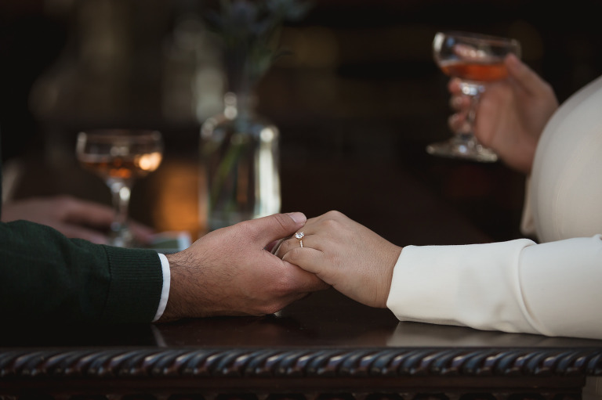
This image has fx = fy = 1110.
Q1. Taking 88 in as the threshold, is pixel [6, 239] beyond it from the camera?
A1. No

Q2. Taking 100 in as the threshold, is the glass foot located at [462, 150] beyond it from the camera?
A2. No

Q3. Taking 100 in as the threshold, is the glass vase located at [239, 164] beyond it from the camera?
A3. No

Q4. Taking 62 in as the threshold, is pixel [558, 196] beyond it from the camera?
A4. No

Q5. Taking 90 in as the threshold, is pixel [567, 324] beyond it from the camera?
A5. No

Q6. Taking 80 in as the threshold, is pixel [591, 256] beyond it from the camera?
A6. No

